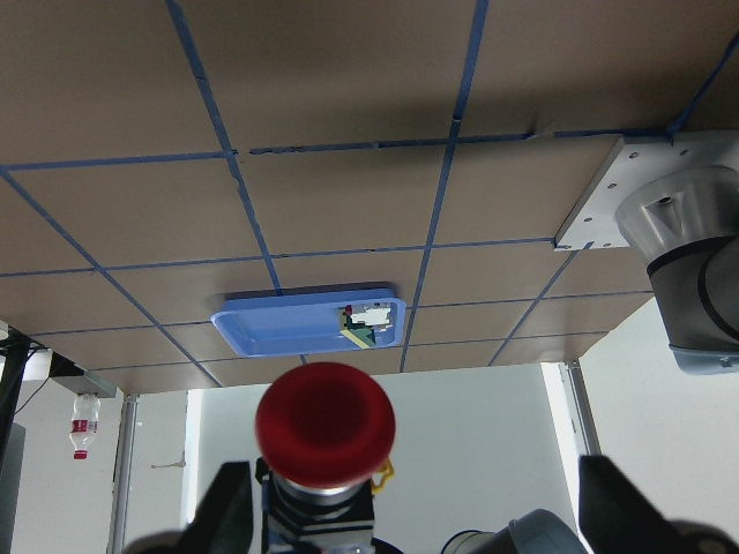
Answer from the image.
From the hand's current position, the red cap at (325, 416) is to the left.
